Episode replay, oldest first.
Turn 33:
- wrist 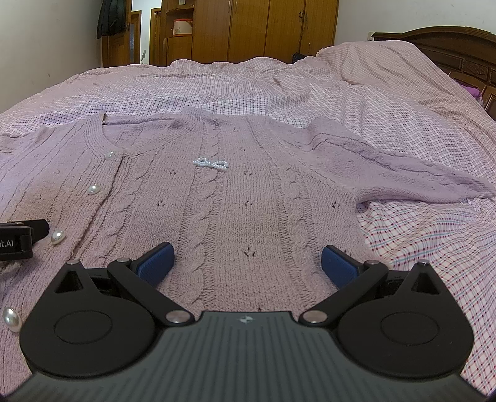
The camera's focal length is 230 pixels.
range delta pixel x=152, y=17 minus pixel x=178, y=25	2.27 metres
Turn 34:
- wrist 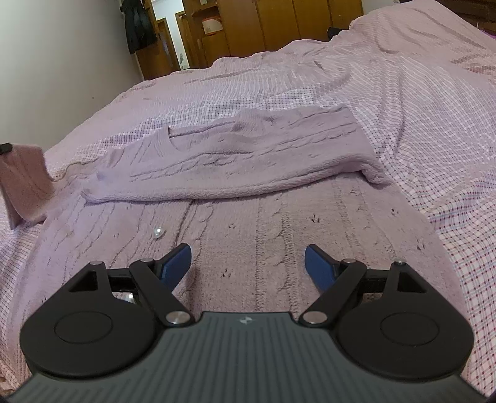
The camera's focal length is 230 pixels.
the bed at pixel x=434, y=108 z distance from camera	0.30 metres
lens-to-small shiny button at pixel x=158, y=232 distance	0.21 metres
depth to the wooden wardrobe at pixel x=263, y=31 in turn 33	2.23 metres
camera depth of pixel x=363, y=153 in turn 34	0.22 metres
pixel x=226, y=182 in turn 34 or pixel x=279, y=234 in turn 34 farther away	pixel x=226, y=182 in turn 34
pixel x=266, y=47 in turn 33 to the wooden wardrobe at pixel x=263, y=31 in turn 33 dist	0.21 metres
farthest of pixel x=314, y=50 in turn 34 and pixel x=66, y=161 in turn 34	pixel x=314, y=50 in turn 34
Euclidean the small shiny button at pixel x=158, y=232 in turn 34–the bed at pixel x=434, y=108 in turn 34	0.48 metres
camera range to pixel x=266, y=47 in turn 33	2.35 metres
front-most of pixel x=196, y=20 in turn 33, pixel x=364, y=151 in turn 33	pixel x=364, y=151 in turn 33
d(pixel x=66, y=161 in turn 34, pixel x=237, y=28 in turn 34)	2.53 metres
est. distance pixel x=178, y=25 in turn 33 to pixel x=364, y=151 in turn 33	2.93 metres
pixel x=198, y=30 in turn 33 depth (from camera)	2.12 metres
